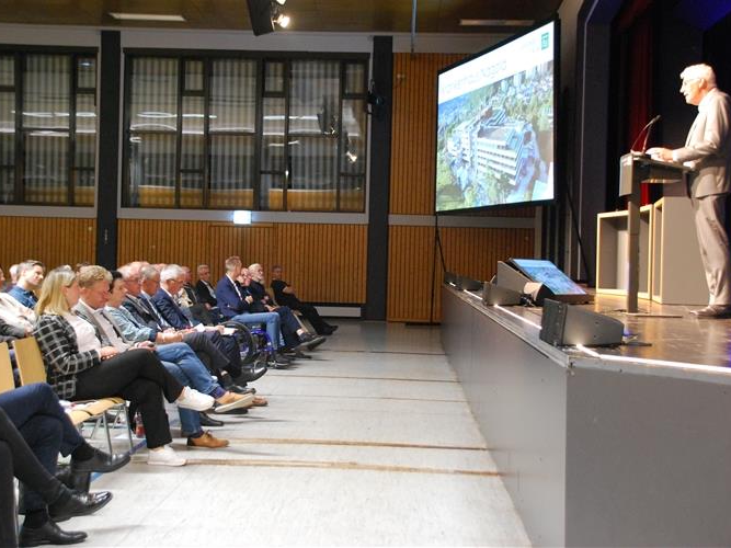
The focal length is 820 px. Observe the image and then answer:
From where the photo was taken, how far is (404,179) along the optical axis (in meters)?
13.1

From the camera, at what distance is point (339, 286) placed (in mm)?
13176

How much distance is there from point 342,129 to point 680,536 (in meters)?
11.5

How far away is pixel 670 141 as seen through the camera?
8.07 metres

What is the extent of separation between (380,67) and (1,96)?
6.15 meters

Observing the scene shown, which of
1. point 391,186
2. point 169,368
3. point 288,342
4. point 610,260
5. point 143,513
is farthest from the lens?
point 391,186

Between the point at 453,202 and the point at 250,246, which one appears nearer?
the point at 453,202

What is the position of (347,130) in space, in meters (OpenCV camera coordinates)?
(-0.28, -2.31, 13.15)

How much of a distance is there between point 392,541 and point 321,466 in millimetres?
1149

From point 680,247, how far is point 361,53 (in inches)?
336

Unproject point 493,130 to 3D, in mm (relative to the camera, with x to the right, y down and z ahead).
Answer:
(1453, -1622, 9265)

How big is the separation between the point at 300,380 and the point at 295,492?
11.2 ft

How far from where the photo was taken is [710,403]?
2146 millimetres

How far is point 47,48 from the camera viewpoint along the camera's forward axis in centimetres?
1306

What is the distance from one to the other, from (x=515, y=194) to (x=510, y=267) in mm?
3415

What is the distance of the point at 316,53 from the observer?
13.0 meters

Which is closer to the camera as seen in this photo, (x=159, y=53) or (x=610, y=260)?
(x=610, y=260)

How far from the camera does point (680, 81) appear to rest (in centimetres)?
801

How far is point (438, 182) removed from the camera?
11.4 m

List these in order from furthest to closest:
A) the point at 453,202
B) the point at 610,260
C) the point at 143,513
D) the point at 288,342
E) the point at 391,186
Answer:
the point at 391,186 > the point at 453,202 > the point at 288,342 > the point at 610,260 > the point at 143,513

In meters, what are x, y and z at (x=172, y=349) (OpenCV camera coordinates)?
(-1.15, 0.45, 4.86)

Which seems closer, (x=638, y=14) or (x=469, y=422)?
(x=469, y=422)

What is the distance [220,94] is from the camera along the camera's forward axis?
13157 mm
